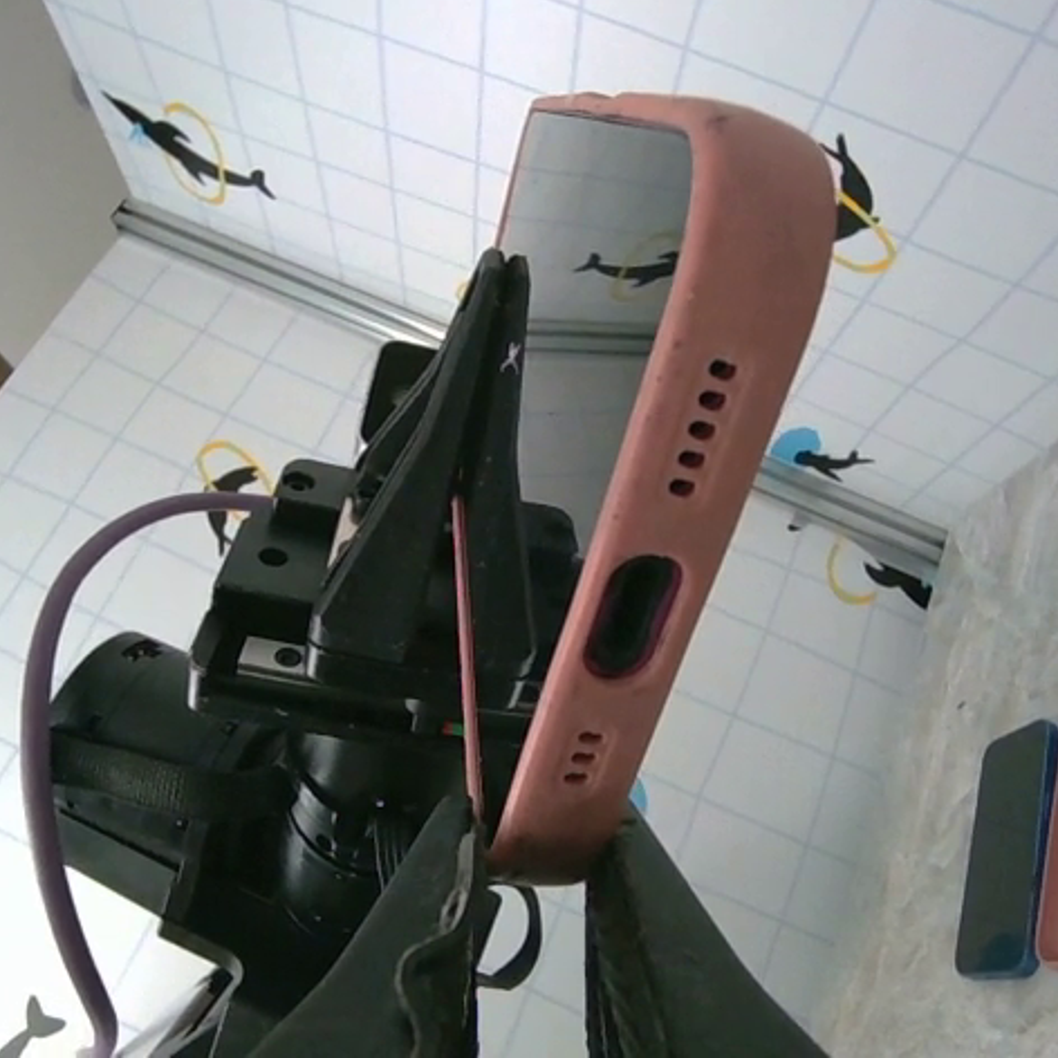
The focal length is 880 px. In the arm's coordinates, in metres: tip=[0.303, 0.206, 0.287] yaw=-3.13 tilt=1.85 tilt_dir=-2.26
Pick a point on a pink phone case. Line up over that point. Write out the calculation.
Pink phone case: pixel (691, 411)
Spot straight below the gripper: right of the picture
Offset right in the picture: about 0.032 m, after correcting for the viewing angle (in raw pixels, the point is left of the landing spot)
Offset up in the picture: about -0.043 m
Picture right, in the arm's axes = (cos(yaw), sin(yaw)) = (cos(-3.13), sin(-3.13)) = (-1.000, -0.012)
Picture up, in the arm's axes = (-sin(yaw), cos(yaw)) = (0.012, -1.000)
Move = offset right * picture right + offset up * picture up = 0.032 * (-1.000, -0.012) + (-0.043) * (0.012, -1.000) = (-0.033, 0.043) m
New position = tip + move = (0.303, 0.206) + (-0.033, 0.043) = (0.270, 0.249) m
Distance to move = sqrt((-0.033)^2 + 0.043^2) = 0.054 m
Lined up already (within 0.02 m)? 0.054 >= 0.02, so no
